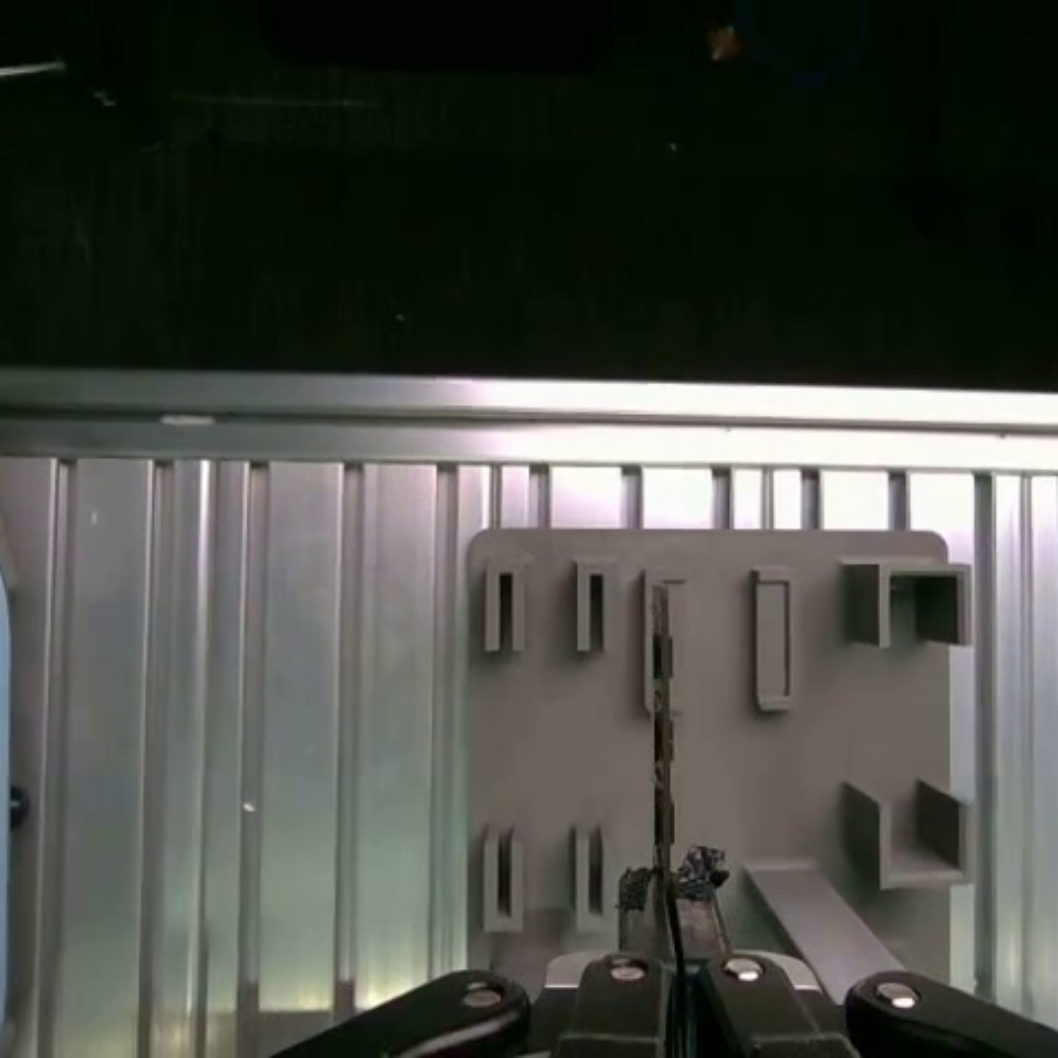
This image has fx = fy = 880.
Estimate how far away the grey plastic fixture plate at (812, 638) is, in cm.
37.9
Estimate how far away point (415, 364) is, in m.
1.167
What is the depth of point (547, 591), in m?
0.370
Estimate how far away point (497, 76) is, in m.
1.191
